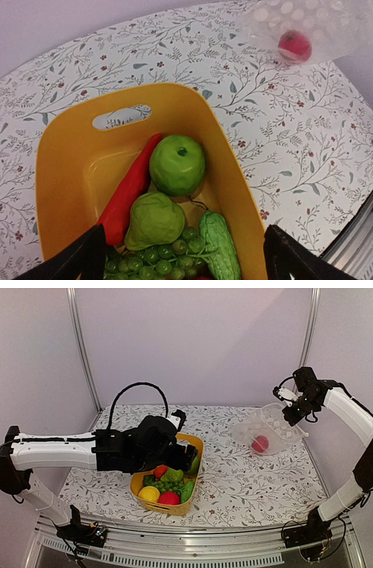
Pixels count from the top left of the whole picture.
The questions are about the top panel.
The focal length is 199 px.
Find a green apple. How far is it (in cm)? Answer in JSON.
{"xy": [177, 164], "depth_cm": 22.9}
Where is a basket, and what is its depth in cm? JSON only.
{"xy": [145, 90], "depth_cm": 23.1}
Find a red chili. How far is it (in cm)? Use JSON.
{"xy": [129, 189], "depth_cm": 24.7}
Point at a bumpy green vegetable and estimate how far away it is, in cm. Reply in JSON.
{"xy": [220, 248], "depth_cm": 21.4}
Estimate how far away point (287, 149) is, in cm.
32.4
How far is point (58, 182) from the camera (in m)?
0.208
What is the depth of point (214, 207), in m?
0.265
